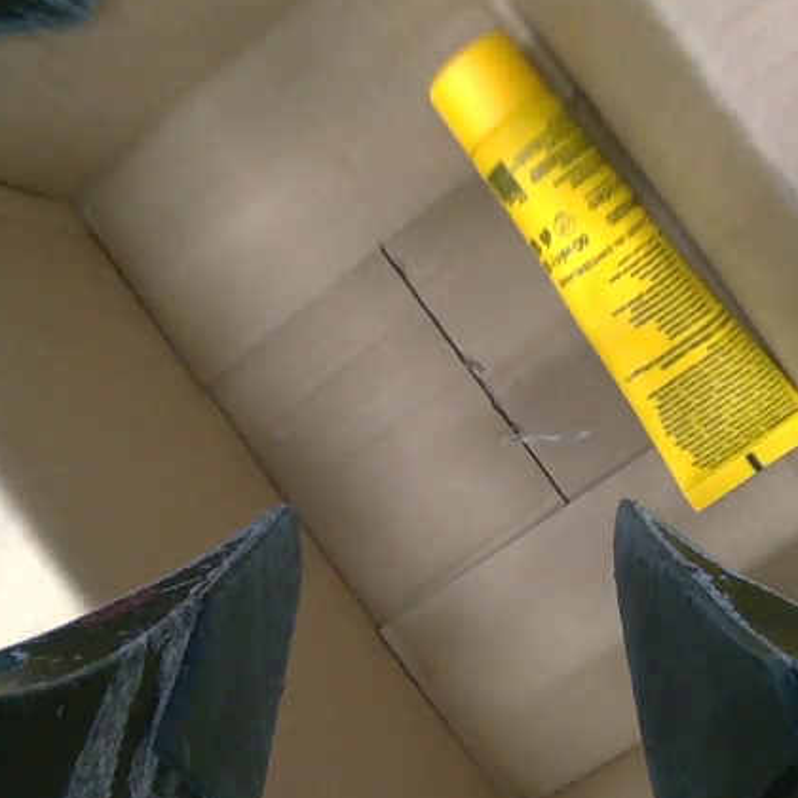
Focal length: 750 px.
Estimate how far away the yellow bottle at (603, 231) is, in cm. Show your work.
Actual size ≈ 14.2 cm
Endpoints: (477, 40), (759, 468)
Apparent size = sqrt((759 - 477)^2 + (468 - 40)^2) = 513 px
Depth = focal length * actual size / apparent size = 750 * 14.2 / 513 = 20.8 cm
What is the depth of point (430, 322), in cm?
24.3
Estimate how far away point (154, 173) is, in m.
0.26
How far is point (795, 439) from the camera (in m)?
0.21
